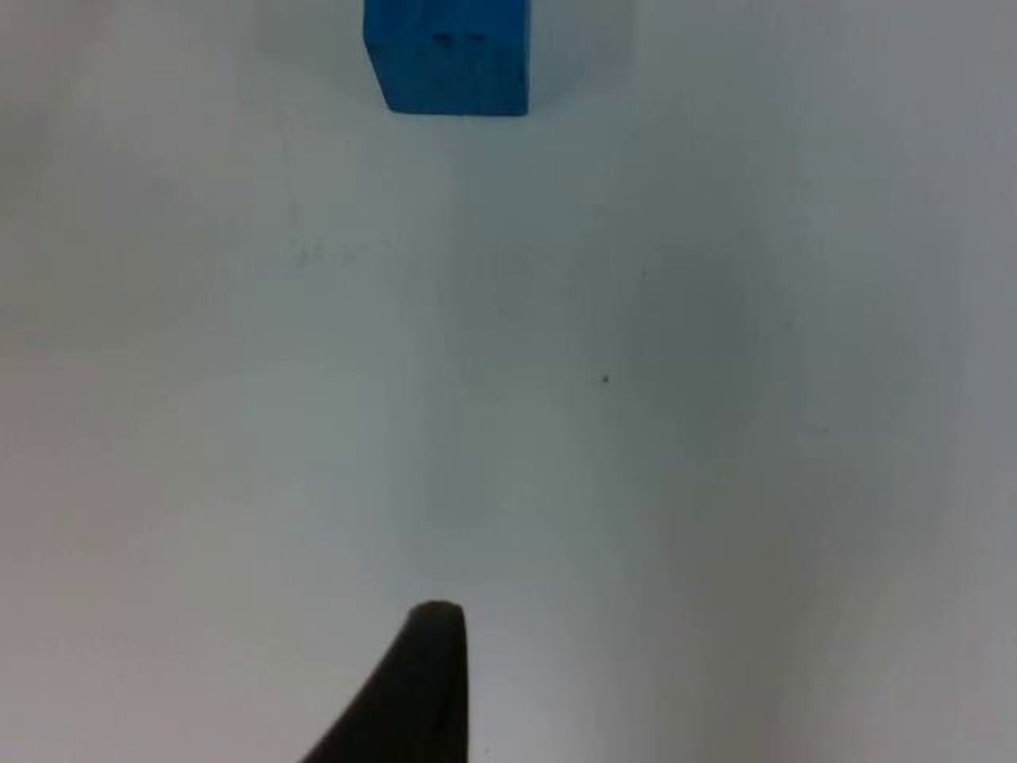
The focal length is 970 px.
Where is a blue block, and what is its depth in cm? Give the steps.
Position in the image: (445, 58)
Edge pixels: (369, 58), (528, 58)
Size in pixels = 528 - 369 = 159 px
Actual size ~ 5.0 cm
Depth = focal length * actual size / size in pixels = 970 * 5.0 / 159 = 30.5 cm
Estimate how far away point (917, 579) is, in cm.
31.5
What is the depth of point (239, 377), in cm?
33.5
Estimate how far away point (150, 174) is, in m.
0.35
